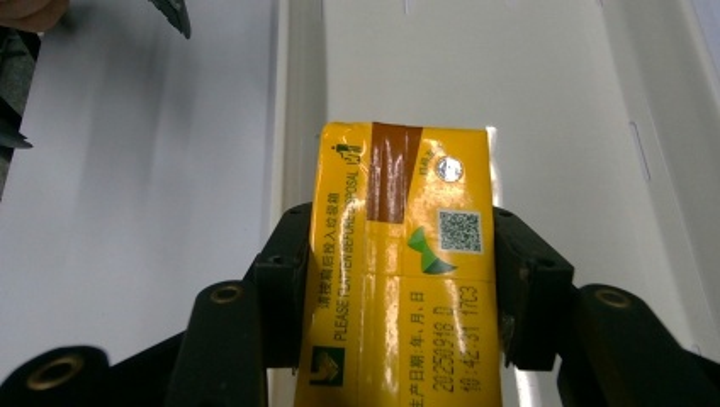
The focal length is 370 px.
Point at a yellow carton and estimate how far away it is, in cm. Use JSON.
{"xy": [401, 348], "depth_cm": 7.0}
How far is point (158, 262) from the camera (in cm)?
19.4
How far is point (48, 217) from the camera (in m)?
0.204
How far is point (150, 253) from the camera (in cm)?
19.6
